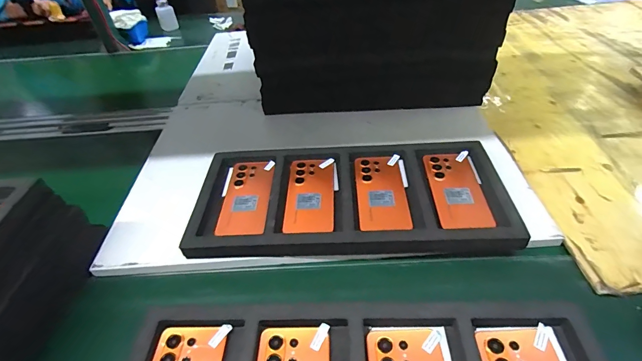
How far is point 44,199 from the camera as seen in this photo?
1.548ft

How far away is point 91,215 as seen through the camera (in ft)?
3.156

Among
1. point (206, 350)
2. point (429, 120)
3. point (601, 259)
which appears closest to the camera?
point (206, 350)

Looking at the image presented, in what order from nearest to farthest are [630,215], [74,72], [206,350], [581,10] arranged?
1. [206,350]
2. [630,215]
3. [581,10]
4. [74,72]

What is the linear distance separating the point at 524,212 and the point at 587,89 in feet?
1.539

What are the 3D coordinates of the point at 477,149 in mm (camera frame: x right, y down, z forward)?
(276, -54, 615)

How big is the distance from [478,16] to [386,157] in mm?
315

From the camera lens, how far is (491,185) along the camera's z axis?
0.553 meters

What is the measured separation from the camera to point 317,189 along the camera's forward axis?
580 mm

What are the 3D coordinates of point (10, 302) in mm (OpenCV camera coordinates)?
(-353, 138, 396)

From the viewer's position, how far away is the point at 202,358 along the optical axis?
381 mm

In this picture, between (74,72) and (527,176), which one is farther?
(74,72)

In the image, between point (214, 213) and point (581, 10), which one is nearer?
point (214, 213)

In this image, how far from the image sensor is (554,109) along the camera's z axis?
0.754 metres

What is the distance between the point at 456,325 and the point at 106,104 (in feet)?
3.900

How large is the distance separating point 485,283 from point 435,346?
0.156 meters

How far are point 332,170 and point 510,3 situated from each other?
434mm

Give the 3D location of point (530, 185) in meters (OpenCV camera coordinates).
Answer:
(0.352, 0.009, 0.587)

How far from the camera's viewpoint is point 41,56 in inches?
51.83

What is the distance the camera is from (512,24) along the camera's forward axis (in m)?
1.092

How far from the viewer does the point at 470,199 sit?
54.1cm

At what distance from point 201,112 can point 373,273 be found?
0.554 m

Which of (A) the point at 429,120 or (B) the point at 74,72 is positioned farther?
(B) the point at 74,72
